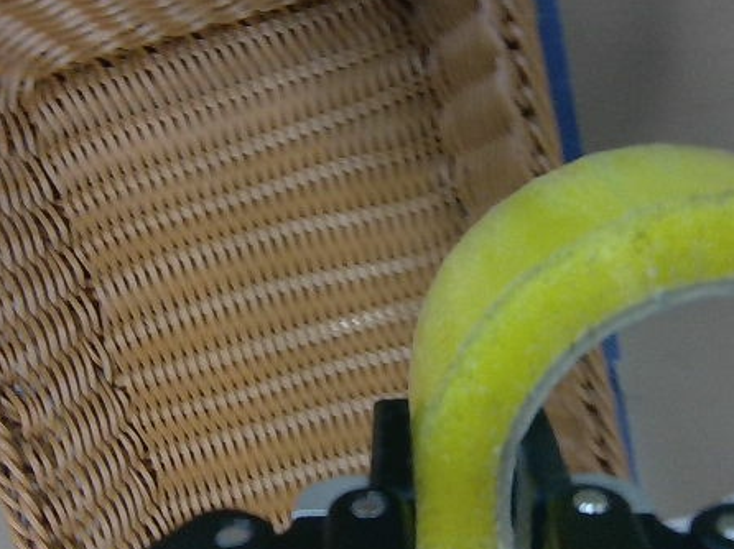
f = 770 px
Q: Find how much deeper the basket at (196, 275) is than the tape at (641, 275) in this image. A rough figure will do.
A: About 9 inches.
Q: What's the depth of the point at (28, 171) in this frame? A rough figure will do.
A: About 13 inches.
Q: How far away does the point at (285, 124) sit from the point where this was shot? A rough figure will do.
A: About 13 inches.
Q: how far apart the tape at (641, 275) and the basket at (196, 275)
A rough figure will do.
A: About 10 inches.
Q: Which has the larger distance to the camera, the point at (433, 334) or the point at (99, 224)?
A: The point at (99, 224).
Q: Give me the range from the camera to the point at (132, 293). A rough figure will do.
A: About 14 inches.
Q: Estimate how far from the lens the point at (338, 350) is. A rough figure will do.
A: About 14 inches.
